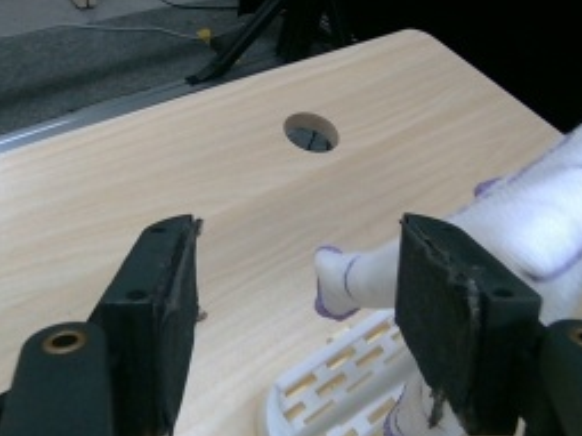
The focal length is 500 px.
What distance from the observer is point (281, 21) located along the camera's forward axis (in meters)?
1.602

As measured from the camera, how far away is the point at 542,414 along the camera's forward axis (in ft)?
0.221

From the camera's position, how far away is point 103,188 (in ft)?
1.109

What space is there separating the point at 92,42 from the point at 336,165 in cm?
127.5

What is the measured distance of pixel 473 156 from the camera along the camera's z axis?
1.534 ft

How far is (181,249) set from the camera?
0.088 m

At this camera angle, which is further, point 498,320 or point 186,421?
point 186,421

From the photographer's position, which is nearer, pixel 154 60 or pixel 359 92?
pixel 359 92

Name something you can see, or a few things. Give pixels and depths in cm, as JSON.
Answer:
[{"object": "cloth", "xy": [576, 188], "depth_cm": 13.4}]

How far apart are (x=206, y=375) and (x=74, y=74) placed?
1.269 m

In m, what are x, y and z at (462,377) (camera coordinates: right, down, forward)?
(0.026, 0.024, 0.077)

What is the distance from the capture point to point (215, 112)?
414mm

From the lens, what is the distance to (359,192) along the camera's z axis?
40.0 cm

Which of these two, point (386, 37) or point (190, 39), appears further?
point (190, 39)

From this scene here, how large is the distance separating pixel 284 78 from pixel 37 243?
270 millimetres

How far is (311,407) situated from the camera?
0.272 m

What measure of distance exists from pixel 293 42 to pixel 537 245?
58.49 inches

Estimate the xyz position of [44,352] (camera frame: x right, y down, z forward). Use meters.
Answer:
(-0.033, 0.018, 0.064)
